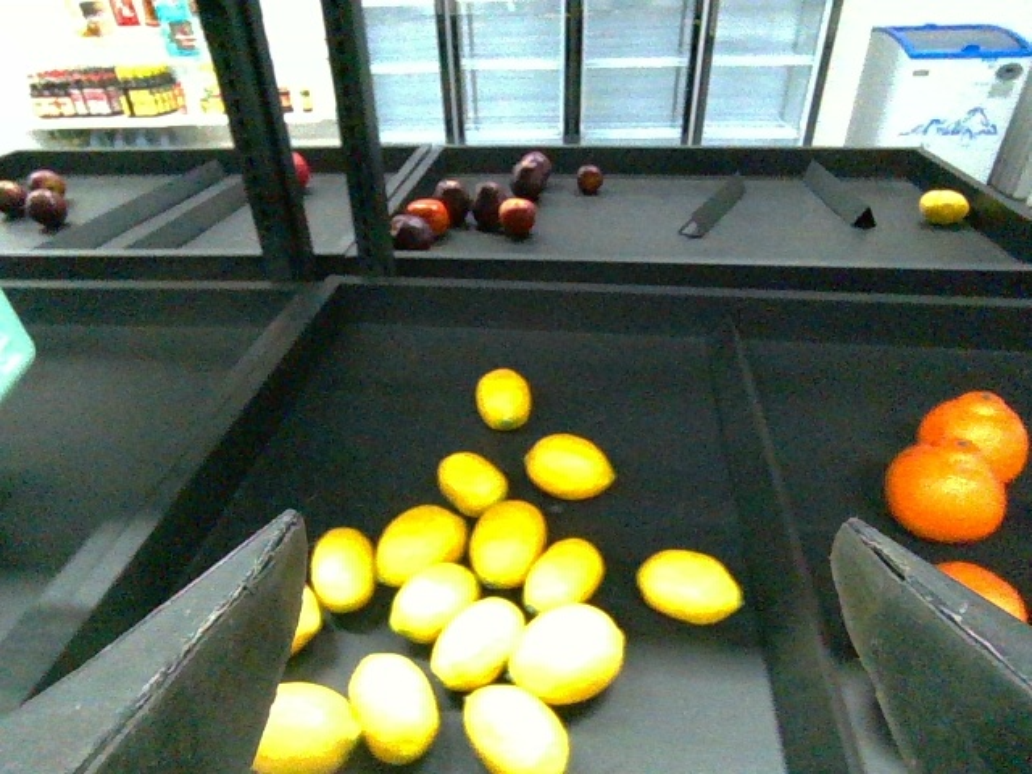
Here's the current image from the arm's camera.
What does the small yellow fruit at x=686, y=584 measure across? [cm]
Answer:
5.7
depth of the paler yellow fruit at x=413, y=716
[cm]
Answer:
42.1
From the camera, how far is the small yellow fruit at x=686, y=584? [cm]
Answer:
51.8
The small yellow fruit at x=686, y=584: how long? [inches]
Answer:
3.4
